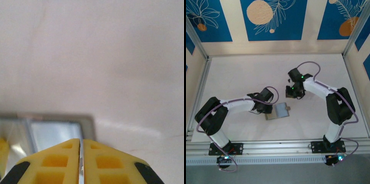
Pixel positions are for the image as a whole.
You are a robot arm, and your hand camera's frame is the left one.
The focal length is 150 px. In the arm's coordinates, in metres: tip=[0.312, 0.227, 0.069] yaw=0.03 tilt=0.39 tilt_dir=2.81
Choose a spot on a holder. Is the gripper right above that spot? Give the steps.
Holder: at (53, 130)
Spot straight below the gripper: (103, 107)
Gap right in the image ~ -0.057 m
Gap up in the image ~ -0.038 m
Image right, in the arm's axes = (cos(yaw), sin(yaw)) = (cos(0.03), sin(0.03)) = (1.000, 0.030)
Image up, in the arm's axes = (-sin(yaw), cos(yaw)) = (-0.030, 1.000)
Move = gap right * image right + gap up * image up = -0.057 * (1.000, 0.030) + (-0.038) * (-0.030, 1.000) = (-0.056, -0.040) m
New position = tip + move = (0.312, 0.227) + (-0.056, -0.040) = (0.256, 0.187) m
Distance to move = sqrt((-0.056)**2 + (-0.040)**2) = 0.069 m
Lined up (within 0.02 m)? 0.069 >= 0.02, so no
